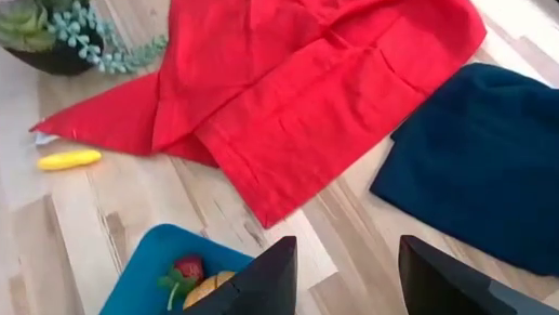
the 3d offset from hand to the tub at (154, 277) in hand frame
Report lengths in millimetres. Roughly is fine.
left: 151 mm, then down: 117 mm, then forward: 154 mm
